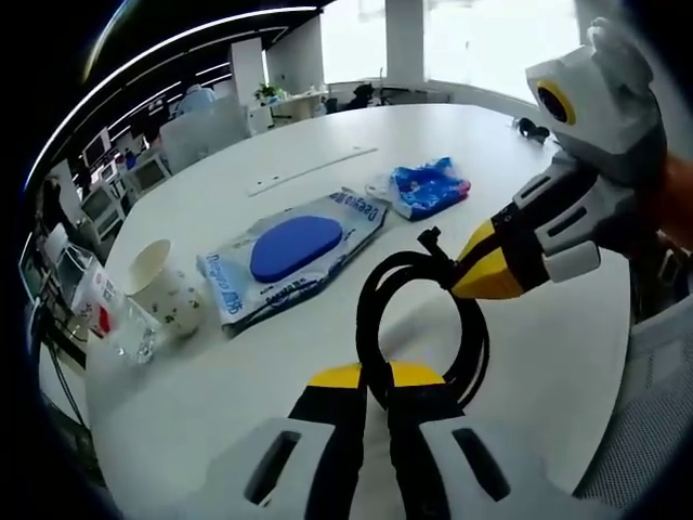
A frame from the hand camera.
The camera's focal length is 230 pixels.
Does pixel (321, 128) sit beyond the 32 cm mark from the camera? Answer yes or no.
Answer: yes
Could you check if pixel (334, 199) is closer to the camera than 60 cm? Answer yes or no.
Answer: yes
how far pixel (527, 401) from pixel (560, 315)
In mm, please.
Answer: Close to 102 mm.
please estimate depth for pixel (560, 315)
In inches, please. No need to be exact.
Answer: I'd estimate 7 in.
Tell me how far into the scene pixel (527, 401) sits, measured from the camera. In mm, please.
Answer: 124 mm.
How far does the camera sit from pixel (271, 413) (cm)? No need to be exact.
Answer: It's 13 cm away.
